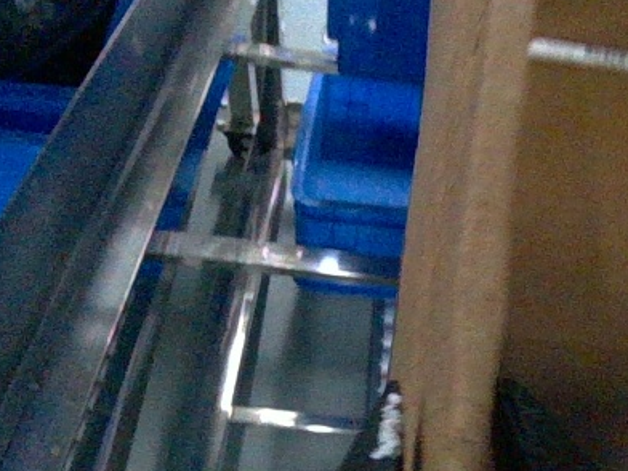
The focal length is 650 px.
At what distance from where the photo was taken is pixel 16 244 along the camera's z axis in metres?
0.312

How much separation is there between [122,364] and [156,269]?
0.068 metres

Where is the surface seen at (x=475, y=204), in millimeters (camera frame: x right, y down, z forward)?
(19, -4, 73)

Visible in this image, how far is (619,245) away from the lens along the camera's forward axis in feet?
0.863

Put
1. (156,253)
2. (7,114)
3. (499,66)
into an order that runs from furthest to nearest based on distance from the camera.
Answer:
(7,114) > (156,253) > (499,66)

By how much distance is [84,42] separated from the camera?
60.3 cm

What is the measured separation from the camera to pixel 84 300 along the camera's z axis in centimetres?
35.2

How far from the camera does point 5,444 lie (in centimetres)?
29.5

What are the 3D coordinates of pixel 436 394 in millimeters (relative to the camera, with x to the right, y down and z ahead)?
(16, 21, 82)

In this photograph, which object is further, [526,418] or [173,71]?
[173,71]

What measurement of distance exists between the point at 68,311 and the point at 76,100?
0.365ft

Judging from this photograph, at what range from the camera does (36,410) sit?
30.7 cm

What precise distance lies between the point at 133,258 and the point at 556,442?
326mm

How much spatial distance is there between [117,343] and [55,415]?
0.048 meters

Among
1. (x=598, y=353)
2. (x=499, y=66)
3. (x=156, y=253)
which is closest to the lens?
(x=499, y=66)

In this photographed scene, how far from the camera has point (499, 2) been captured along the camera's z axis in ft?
0.248

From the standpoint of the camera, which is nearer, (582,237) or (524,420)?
(524,420)

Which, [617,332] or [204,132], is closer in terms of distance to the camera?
[617,332]

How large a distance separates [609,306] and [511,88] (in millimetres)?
214

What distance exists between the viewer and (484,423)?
0.240ft

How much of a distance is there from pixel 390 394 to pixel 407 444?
1.2 centimetres

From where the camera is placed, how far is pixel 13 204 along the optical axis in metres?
0.310

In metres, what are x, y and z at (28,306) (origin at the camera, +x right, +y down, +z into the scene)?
(-0.134, 0.034, 0.325)
